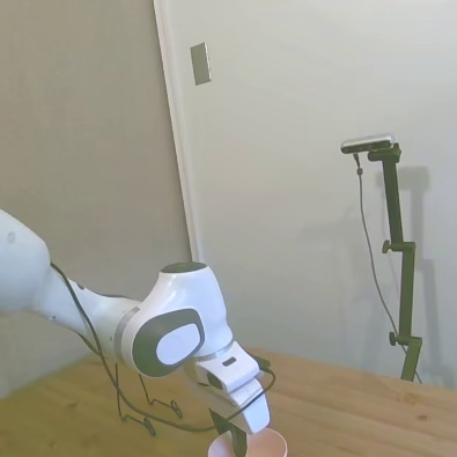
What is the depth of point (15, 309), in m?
0.484
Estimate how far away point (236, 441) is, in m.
0.731
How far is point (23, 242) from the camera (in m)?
0.464
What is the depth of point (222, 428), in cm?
76.4
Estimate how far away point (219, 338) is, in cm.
66.4
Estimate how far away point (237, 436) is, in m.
0.727
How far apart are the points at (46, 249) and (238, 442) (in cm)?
43.6
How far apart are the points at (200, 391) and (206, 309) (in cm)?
18.3
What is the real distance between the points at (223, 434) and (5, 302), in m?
0.447
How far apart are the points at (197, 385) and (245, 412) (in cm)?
13.8
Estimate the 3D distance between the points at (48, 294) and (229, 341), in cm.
26.5
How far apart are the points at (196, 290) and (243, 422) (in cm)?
20.8
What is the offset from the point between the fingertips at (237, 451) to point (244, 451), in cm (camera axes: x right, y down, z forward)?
1.1, -0.8, -2.2
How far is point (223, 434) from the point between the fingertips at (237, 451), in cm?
4.0
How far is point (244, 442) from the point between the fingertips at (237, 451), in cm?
4.1
